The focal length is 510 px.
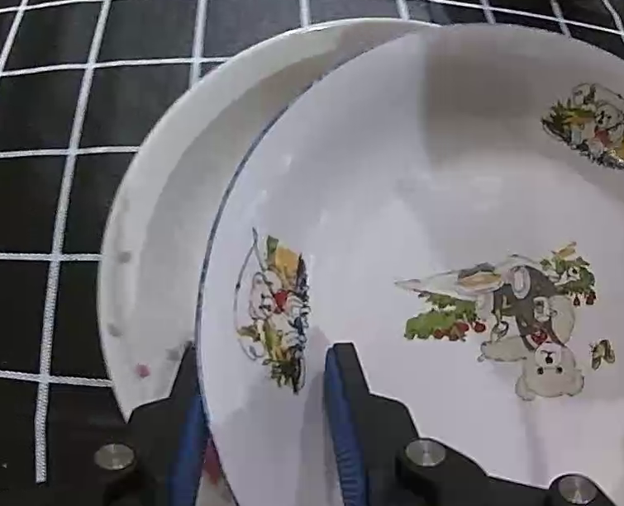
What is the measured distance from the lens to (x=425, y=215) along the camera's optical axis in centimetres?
14.7

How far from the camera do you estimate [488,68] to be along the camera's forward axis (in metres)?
0.143

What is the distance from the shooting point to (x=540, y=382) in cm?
13.2

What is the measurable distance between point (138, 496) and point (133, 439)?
0.014m

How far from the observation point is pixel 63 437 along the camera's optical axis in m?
0.156

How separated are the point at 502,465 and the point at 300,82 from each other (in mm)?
133

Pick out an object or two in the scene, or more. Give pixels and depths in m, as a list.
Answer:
- cartoon plate [490, 299]: 0.140 m
- pink-flecked plate [176, 200]: 0.148 m

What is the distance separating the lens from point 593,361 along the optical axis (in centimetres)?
13.5

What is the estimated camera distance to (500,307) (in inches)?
5.49

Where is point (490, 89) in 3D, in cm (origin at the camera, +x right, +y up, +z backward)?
(5.7, 5.0, -14.6)

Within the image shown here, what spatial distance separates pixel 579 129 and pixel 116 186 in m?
0.174

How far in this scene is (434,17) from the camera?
238mm

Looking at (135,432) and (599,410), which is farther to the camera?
(599,410)

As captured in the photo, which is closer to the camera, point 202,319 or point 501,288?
point 202,319

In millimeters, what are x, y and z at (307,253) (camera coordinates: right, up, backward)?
(-1, 0, -134)

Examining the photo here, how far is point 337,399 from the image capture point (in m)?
0.103

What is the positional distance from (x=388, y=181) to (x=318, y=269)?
0.034 metres

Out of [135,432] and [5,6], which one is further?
[5,6]
